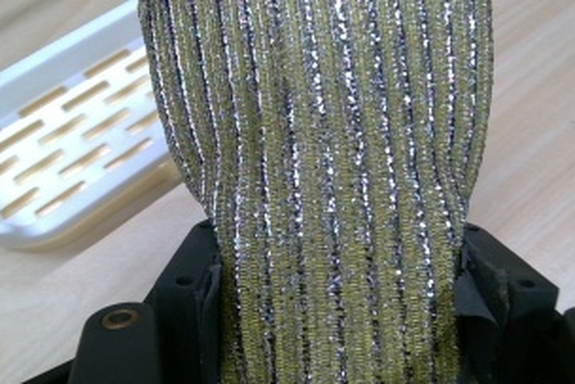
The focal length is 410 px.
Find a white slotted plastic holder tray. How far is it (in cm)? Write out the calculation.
Position in the image: (44, 146)
Endpoints: (9, 69), (93, 219)
Apparent span = √((93 - 9)² + (219 - 69)²) = 172 px
True span ≈ 7.1 cm
Depth = focal length · true span / apparent span = 410 · 7.1 / 172 = 16.9 cm
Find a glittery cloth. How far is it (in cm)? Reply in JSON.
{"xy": [322, 93], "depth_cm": 7.8}
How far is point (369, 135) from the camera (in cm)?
7.9
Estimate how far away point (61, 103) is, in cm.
17.6
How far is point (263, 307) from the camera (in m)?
0.078
